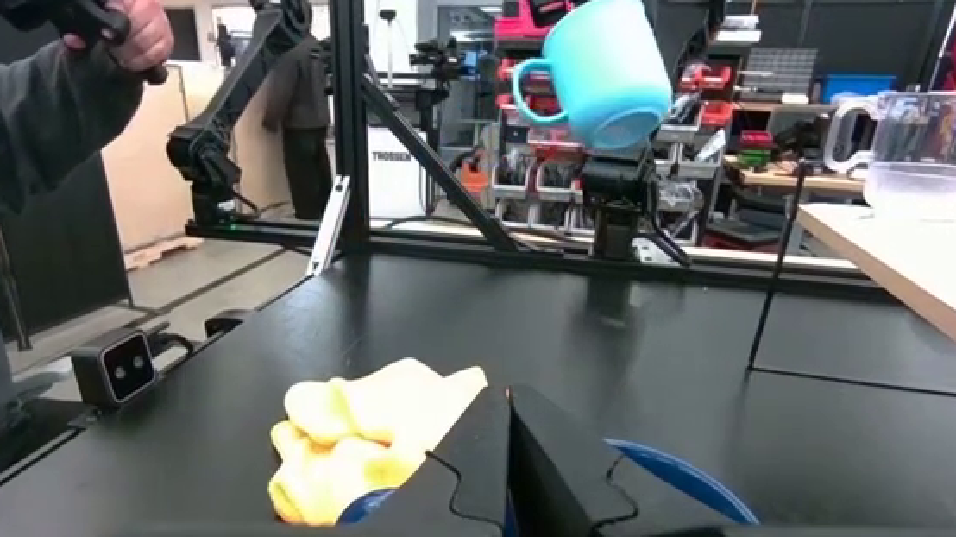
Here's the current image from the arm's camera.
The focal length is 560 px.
The arm's lateral step to align the jaws with the mug at column 603, row 61 is 10.4 cm right.
Along the gripper's pointing direction, the mug at column 603, row 61 lies ahead of the fingertips by 36.6 cm.
